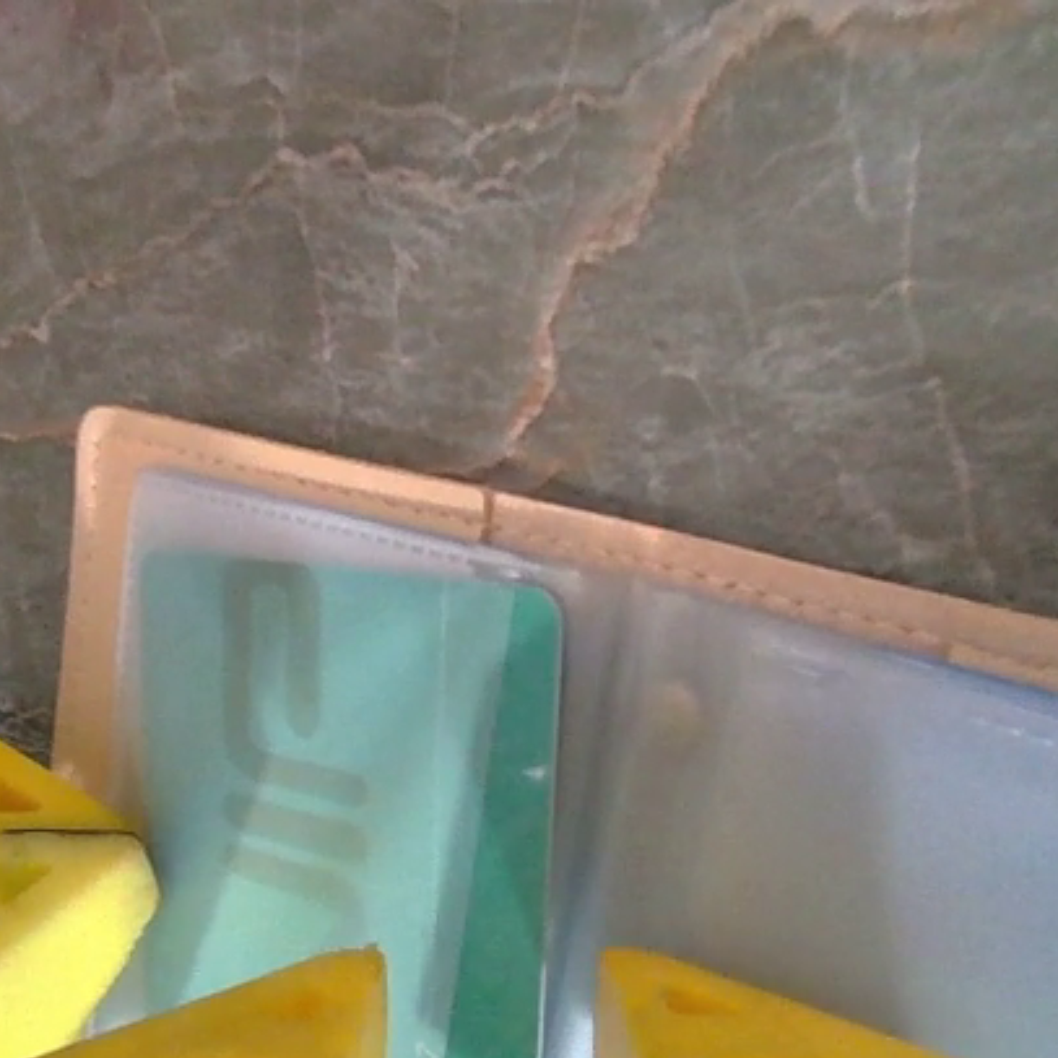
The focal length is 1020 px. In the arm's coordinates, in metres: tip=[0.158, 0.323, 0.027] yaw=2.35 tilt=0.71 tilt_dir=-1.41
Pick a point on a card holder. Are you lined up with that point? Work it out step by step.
Card holder: pixel (1038, 882)
Where the gripper would land if it went straight down: (537, 971)
Offset right in the image ≈ 0.043 m
Offset up in the image ≈ 0.017 m
Image right, in the arm's axes = (cos(yaw), sin(yaw)) = (cos(2.35), sin(2.35)) = (-0.703, 0.711)
Image up, in the arm's axes = (-sin(yaw), cos(yaw)) = (-0.711, -0.703)
Move = offset right × image right + offset up × image up = 0.043 × (-0.703, 0.711) + 0.017 × (-0.711, -0.703) = (-0.042, 0.019) m
Goal = tip + move = (0.158, 0.323) + (-0.042, 0.019) = (0.116, 0.342) m
Distance to move = √((-0.042)² + 0.019²) = 0.046 m
Lined up (within 0.02 m)? 0.046 ≥ 0.02, so no
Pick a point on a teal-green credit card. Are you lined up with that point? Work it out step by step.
Teal-green credit card: pixel (352, 726)
Where the gripper would land if it went straight down: (537, 971)
Offset right in the image ≈ -0.023 m
Offset up in the image ≈ 0.022 m
Image right, in the arm's axes = (cos(yaw), sin(yaw)) = (cos(2.35), sin(2.35)) = (-0.703, 0.711)
Image up, in the arm's axes = (-sin(yaw), cos(yaw)) = (-0.711, -0.703)
Move = offset right × image right + offset up × image up = -0.023 × (-0.703, 0.711) + 0.022 × (-0.711, -0.703) = (0.001, -0.032) m
Goal = tip + move = (0.158, 0.323) + (0.001, -0.032) = (0.159, 0.291) m
Distance to move = √(0.001² + (-0.032)²) = 0.032 m
Lined up (within 0.02 m)? 0.032 ≥ 0.02, so no
